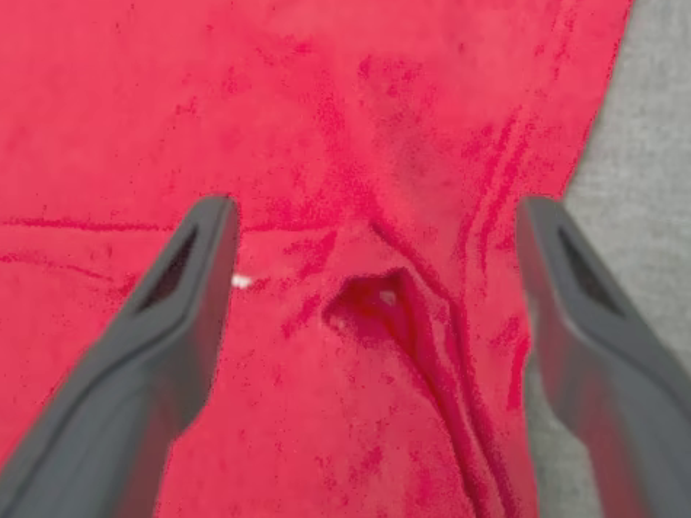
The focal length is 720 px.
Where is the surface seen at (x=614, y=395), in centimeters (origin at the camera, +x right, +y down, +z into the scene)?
(2.8, 1.4, 7.6)

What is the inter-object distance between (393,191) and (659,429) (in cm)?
11.1

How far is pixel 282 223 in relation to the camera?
0.187m

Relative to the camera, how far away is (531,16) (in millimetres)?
181

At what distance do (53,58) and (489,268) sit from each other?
0.495ft

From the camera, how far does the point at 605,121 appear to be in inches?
6.85

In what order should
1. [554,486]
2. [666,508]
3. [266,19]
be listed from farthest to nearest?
1. [266,19]
2. [554,486]
3. [666,508]

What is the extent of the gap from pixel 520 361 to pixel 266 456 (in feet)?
0.209

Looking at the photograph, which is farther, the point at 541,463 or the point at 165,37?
the point at 165,37

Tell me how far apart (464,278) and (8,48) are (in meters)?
0.165

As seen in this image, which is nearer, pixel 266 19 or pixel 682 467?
pixel 682 467

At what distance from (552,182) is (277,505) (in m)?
0.101

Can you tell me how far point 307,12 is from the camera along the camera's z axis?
0.200 meters

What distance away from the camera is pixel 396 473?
0.166m

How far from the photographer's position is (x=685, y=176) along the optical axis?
166mm

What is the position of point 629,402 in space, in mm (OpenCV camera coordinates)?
(29, 15, 74)

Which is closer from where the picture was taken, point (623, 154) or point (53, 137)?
point (623, 154)

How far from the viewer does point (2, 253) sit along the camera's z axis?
20.6cm

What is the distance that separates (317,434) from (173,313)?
97 millimetres

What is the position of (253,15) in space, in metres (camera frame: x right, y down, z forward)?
(-0.027, -0.072, 0.205)

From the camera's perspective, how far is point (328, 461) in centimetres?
17.1

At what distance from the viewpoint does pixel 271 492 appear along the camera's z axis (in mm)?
174

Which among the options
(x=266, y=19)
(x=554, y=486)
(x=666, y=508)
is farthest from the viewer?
(x=266, y=19)
